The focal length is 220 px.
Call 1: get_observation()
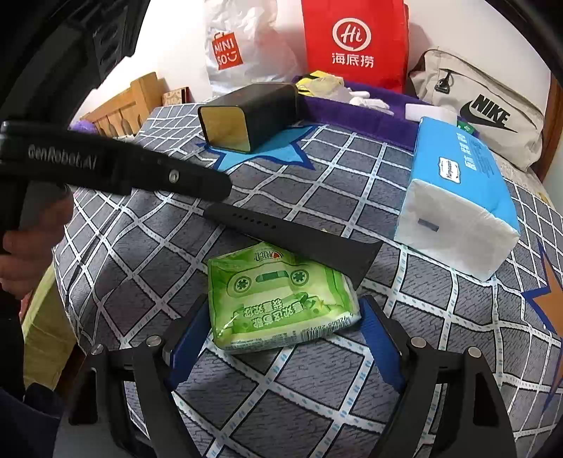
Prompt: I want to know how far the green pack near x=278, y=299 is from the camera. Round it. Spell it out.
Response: ten centimetres

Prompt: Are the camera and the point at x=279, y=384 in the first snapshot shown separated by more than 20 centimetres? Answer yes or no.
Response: no

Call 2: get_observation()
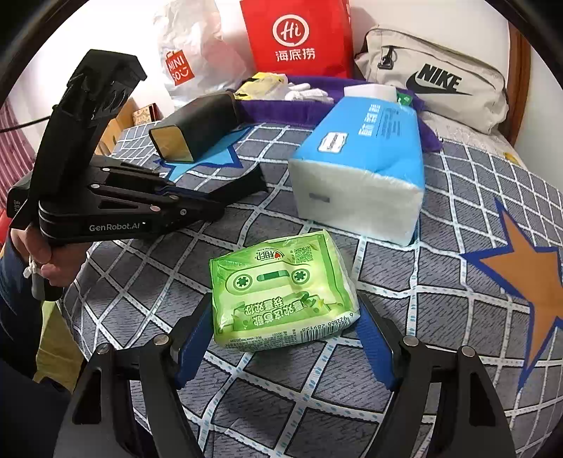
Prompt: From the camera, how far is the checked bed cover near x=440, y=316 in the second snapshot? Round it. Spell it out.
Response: nine centimetres

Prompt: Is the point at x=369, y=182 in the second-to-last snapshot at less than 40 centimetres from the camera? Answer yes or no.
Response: yes

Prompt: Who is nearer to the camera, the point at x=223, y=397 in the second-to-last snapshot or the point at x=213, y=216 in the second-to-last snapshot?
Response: the point at x=223, y=397 in the second-to-last snapshot

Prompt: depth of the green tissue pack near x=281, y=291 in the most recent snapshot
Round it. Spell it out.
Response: ten centimetres

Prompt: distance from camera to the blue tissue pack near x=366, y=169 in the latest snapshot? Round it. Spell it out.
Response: eleven centimetres

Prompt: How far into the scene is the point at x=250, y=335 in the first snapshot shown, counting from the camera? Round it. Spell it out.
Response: nine centimetres

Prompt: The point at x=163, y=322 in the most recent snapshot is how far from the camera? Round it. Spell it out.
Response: thirteen centimetres

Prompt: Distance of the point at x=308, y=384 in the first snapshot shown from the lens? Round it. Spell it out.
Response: nine centimetres

